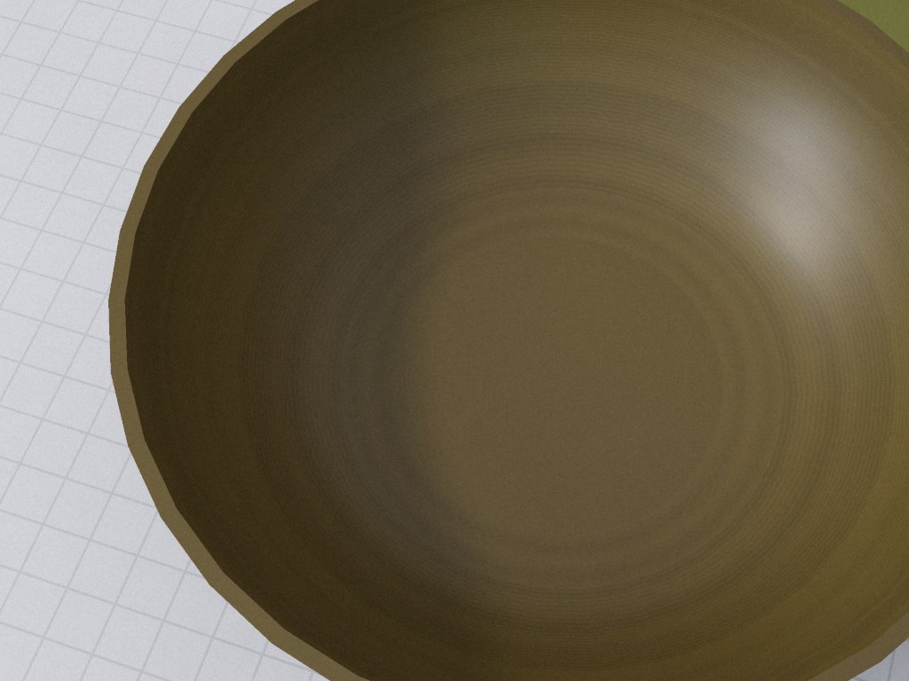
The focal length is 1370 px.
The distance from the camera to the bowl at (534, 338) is 0.294 meters.
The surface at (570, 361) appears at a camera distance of 0.291 meters.
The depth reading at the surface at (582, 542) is 0.273 meters.
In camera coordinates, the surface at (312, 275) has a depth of 0.293 meters.
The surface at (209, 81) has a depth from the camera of 0.271 meters.
